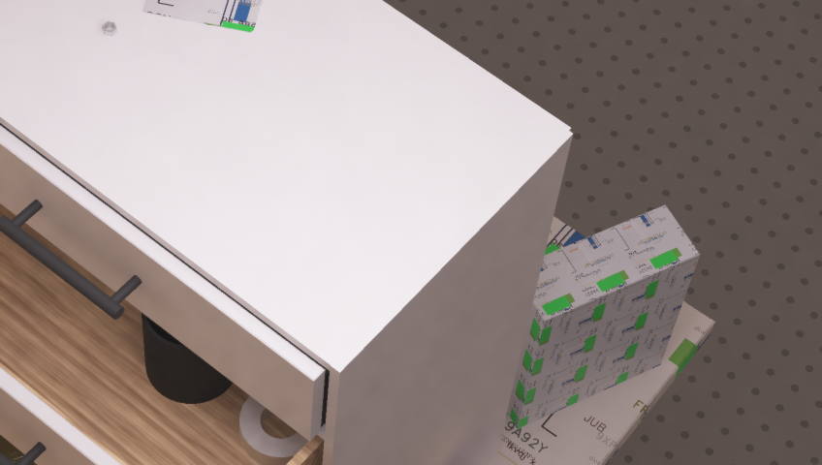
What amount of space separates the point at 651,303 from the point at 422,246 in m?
0.49

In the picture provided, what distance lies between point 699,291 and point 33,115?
4.844 ft

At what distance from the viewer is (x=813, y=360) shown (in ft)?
8.94

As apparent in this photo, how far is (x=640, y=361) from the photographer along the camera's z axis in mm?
1964

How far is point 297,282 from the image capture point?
140.5 centimetres

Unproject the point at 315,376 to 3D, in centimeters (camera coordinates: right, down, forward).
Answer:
(-6.5, 9.8, 137.8)

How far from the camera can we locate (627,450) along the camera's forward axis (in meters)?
2.63

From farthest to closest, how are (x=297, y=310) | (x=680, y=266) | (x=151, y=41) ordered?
(x=680, y=266) → (x=151, y=41) → (x=297, y=310)

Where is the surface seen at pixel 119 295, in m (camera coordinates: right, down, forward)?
(-0.209, 0.046, 1.450)

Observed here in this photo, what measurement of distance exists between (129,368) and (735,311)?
1.34 meters

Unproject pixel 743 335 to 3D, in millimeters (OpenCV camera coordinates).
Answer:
(452, 140, 2738)

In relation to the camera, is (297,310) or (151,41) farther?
(151,41)

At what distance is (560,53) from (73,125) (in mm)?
1599

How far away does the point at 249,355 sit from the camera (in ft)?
4.66

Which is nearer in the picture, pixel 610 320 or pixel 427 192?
pixel 427 192

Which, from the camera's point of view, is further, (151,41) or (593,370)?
(593,370)

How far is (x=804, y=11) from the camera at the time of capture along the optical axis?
3.06 metres

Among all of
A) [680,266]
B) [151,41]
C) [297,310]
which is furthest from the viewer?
[680,266]

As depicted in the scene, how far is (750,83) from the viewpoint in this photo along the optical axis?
2.98 metres

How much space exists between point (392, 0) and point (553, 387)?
1224 millimetres

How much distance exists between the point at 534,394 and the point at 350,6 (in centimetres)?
50.8

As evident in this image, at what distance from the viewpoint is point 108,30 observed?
4.949 ft

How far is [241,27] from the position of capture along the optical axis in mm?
1525
